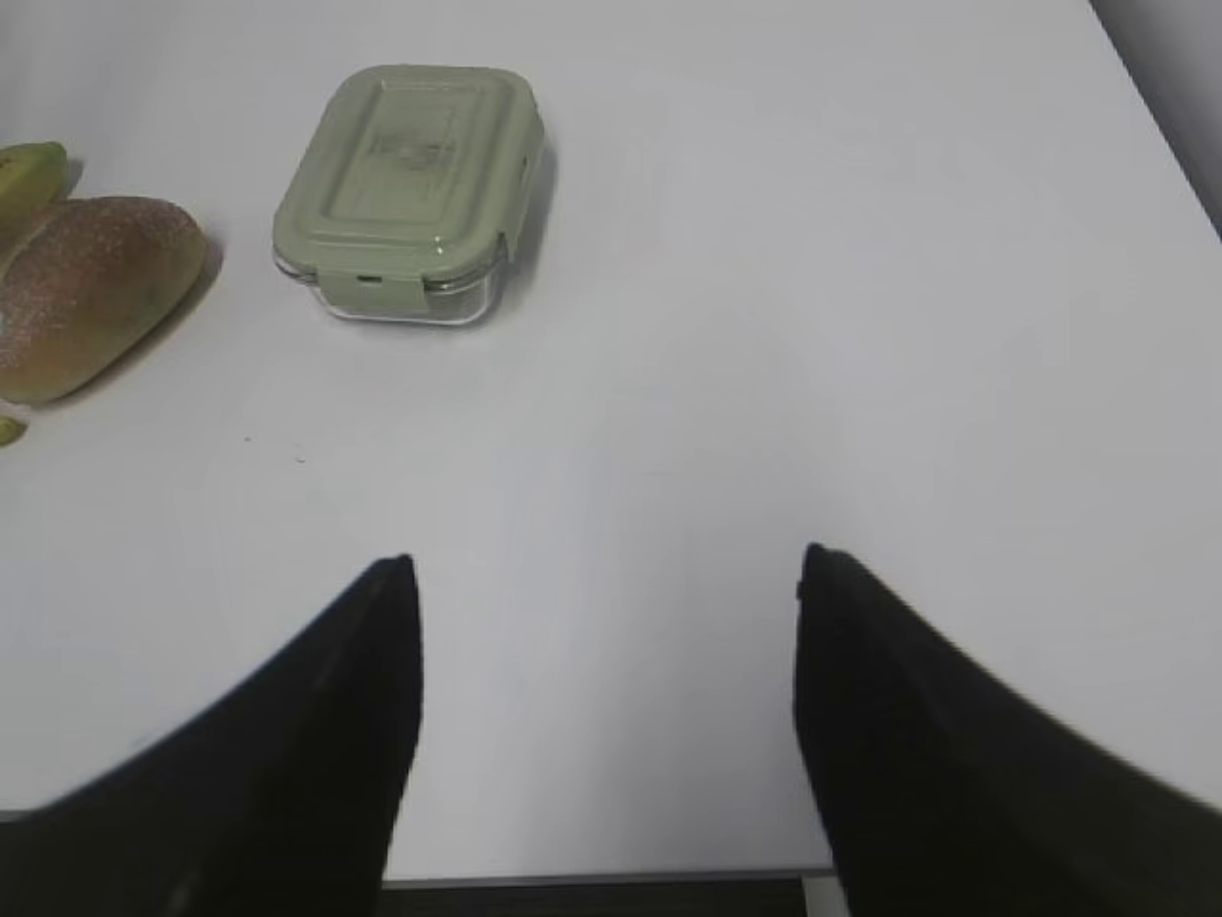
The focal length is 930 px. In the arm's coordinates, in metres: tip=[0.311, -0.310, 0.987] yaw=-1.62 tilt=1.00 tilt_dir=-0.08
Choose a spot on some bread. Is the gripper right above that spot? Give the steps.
Bread: pixel (86, 285)
Where the gripper would land: (570, 877)
Gap right in the image: about -0.206 m
Gap up in the image: about 0.227 m
Image right, in the arm's axes = (cos(yaw), sin(yaw)) = (cos(-1.62), sin(-1.62)) = (-0.049, -0.999)
Image up, in the arm's axes = (-sin(yaw), cos(yaw)) = (0.999, -0.049)
Move = gap right * image right + gap up * image up = -0.206 * (-0.049, -0.999) + 0.227 * (0.999, -0.049) = (0.237, 0.195) m
New position = tip + move = (0.311, -0.310) + (0.237, 0.195) = (0.548, -0.115) m
Length of the move = sqrt(0.237^2 + 0.195^2) = 0.307 m
Lined up (within 0.02 m)? 0.307 >= 0.02, so no
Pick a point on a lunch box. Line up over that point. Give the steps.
Lunch box: pixel (407, 193)
Where the gripper would land: (570, 877)
Gap right in the image: about -0.074 m
Gap up in the image: about 0.269 m
Image right, in the arm's axes = (cos(yaw), sin(yaw)) = (cos(-1.62), sin(-1.62)) = (-0.049, -0.999)
Image up, in the arm's axes = (-sin(yaw), cos(yaw)) = (0.999, -0.049)
Move = gap right * image right + gap up * image up = -0.074 * (-0.049, -0.999) + 0.269 * (0.999, -0.049) = (0.272, 0.061) m
New position = tip + move = (0.311, -0.310) + (0.272, 0.061) = (0.583, -0.249) m
Length of the move = sqrt(0.272^2 + 0.061^2) = 0.279 m
Lined up before the move (within 0.02 m)? 0.279 >= 0.02, so no
